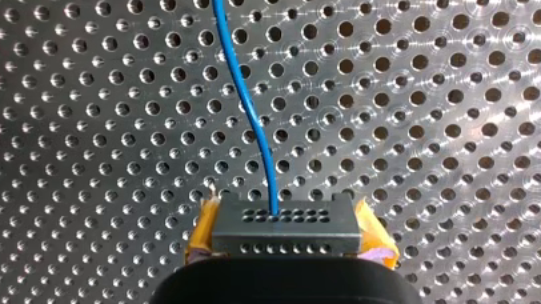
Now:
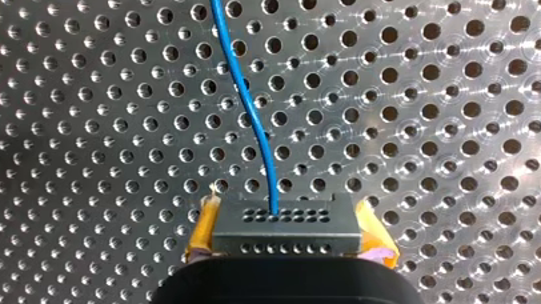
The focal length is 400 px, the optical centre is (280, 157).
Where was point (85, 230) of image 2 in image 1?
[87, 210]
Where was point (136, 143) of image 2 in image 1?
[138, 126]
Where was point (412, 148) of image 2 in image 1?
[400, 131]
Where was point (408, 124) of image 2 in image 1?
[398, 110]
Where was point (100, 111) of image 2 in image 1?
[101, 95]
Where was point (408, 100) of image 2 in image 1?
[398, 87]
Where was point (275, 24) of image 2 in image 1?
[275, 14]
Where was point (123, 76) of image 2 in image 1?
[125, 61]
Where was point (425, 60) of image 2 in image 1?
[415, 51]
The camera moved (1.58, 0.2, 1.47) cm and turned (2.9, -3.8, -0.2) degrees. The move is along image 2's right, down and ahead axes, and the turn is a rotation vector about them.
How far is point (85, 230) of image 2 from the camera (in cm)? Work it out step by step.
In image 1: (87, 210)
Lens distortion: small
Corrected for the turn = (87, 210) rotated by (-2.9, 3.8, 0.2) degrees = (117, 228)
Disparity in x = 117 - 85 = 32 px
Pixels from centre = 117 - 280 = -163 px
Depth = (focal length × move right - pixels from centre × move ahead) / disparity = (400 × 1.58 - (-163) × 1.47) / 32 = (632 - (-239.61)) / 32 = 871.61 / 32 = 27.2 cm
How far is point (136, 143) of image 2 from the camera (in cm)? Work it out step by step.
In image 1: (138, 126)
Lens distortion: small
Corrected for the turn = (138, 126) rotated by (-2.9, 3.8, 0.2) degrees = (168, 146)
Disparity in x = 168 - 136 = 32 px
Pixels from centre = 168 - 280 = -112 px
Depth = (focal length × move right - pixels from centre × move ahead) / disparity = (400 × 1.58 - (-112) × 1.47) / 32 = (632 - (-164.64)) / 32 = 796.64 / 32 = 24.9 cm
